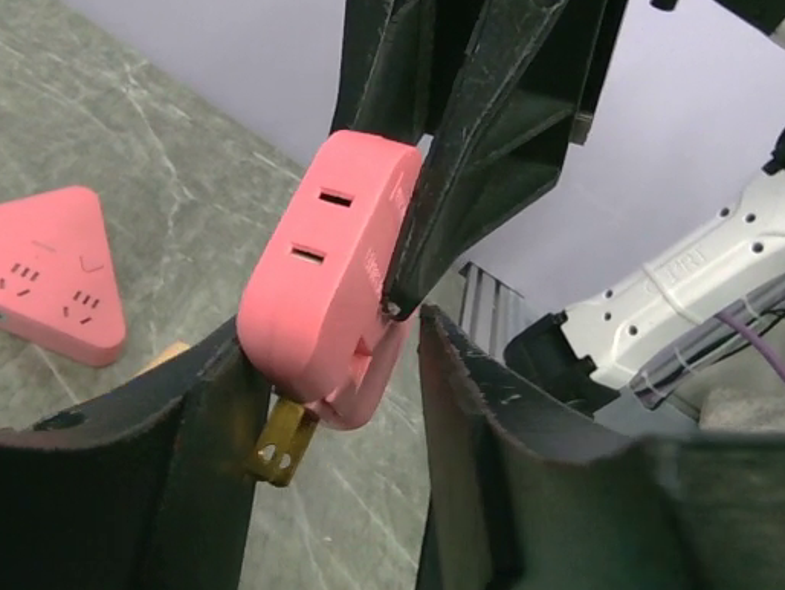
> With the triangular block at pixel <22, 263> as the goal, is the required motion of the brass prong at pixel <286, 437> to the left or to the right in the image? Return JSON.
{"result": "left"}
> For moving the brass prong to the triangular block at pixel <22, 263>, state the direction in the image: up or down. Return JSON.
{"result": "up"}
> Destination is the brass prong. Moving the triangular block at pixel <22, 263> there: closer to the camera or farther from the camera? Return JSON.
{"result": "closer"}
